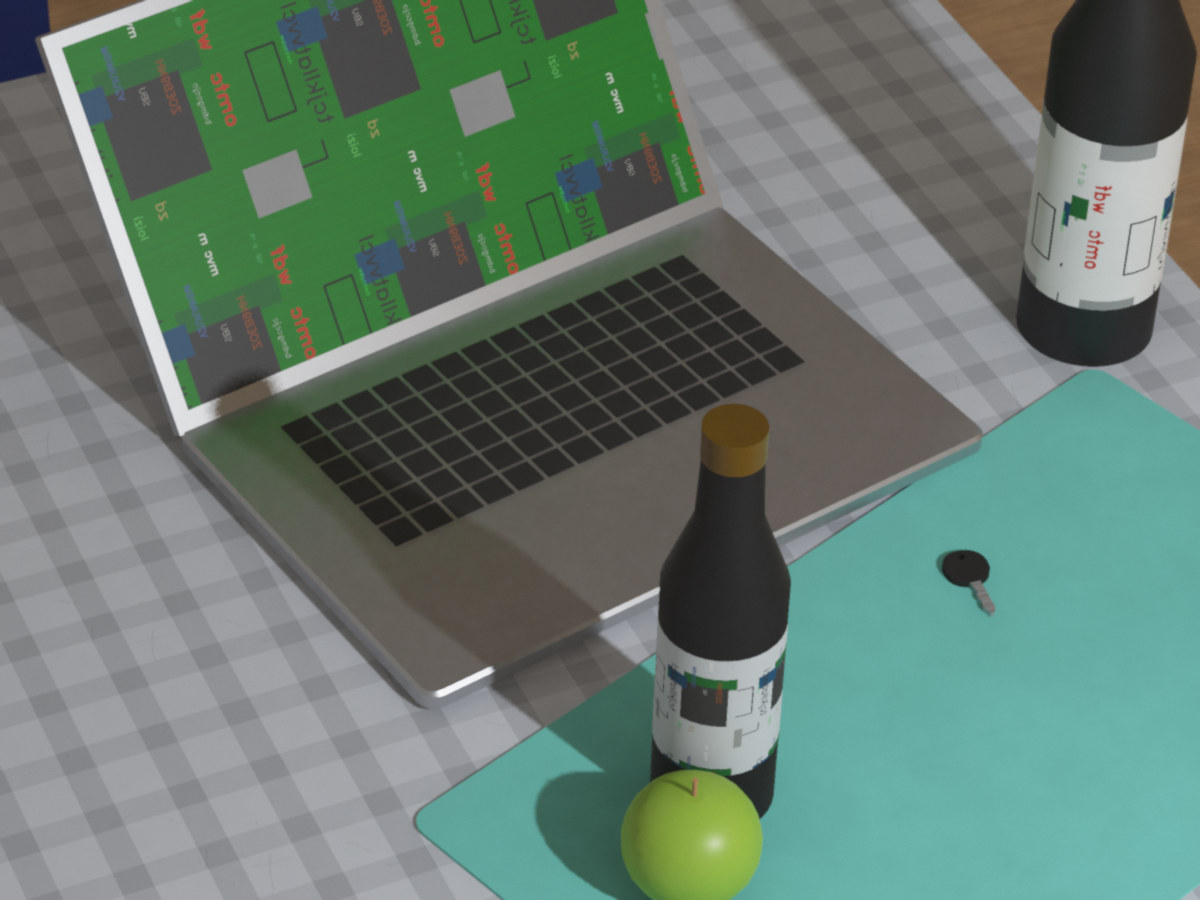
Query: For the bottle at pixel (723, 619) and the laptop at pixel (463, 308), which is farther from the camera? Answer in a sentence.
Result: Between the bottle at pixel (723, 619) and the laptop at pixel (463, 308), the greater distance from the camera belongs to the laptop.
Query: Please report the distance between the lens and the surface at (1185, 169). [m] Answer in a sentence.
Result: From the lens, the surface at (1185, 169) is about 3.65 m away.
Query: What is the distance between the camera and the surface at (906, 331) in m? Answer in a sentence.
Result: Relative to the camera, the surface at (906, 331) sits at a depth of 2.06 m.
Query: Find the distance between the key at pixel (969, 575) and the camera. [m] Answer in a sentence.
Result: The distance from the camera to the key at pixel (969, 575) is 1.91 m.
